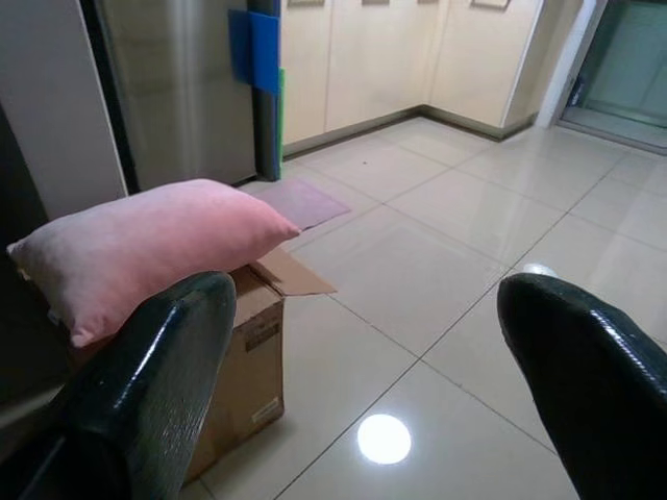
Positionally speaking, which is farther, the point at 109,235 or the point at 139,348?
the point at 109,235

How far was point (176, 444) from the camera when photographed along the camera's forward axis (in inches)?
2.87

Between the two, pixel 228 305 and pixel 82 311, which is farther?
pixel 82 311

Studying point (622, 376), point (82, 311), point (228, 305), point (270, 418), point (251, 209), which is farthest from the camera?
point (270, 418)

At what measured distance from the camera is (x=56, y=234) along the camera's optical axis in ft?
2.117

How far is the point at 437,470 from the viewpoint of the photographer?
84.1cm

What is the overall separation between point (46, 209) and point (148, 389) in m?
0.873

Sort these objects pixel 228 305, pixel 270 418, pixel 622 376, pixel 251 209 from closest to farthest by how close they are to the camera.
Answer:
pixel 622 376
pixel 228 305
pixel 251 209
pixel 270 418

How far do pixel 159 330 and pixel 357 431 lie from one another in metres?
0.907

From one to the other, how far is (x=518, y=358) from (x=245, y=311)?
647mm

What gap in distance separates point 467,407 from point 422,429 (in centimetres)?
12.3

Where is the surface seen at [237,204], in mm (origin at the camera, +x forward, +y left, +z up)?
(733, 171, 79)

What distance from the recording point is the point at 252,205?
2.443 ft

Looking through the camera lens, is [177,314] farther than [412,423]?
No

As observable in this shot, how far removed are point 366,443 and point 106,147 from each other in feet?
2.531

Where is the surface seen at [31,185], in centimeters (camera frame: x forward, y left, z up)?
(74.4, 53.3, 11.4)

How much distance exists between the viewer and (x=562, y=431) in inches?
3.16

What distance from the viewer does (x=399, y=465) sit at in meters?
0.847

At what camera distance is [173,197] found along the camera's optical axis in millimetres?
723

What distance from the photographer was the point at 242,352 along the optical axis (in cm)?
73.0

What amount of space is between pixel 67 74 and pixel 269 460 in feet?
2.574

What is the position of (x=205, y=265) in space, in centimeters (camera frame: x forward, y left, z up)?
(66.9, 20.5, -2.2)

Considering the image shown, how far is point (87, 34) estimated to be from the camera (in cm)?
69.9
